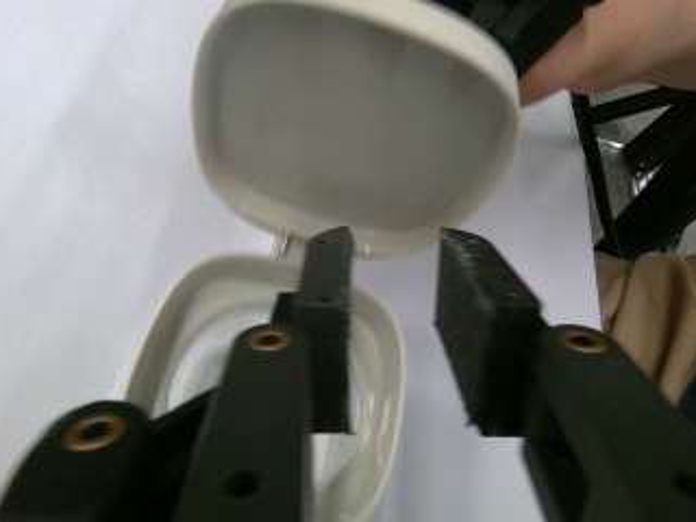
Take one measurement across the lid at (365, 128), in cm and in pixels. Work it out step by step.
Actual size ~ 7.7 cm
Edges: (196, 128), (516, 128)
Size in the image = 516 - 196 = 320 px
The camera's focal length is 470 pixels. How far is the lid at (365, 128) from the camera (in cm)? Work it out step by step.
Depth = focal length * actual size / size in the image = 470 * 7.7 / 320 = 11.3 cm
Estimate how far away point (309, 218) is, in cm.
14.6
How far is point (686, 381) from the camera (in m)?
0.303
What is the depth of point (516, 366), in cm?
8.0
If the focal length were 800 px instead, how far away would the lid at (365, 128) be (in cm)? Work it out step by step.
Depth = focal length * actual size / size in the image = 800 * 7.7 / 320 = 19.2 cm
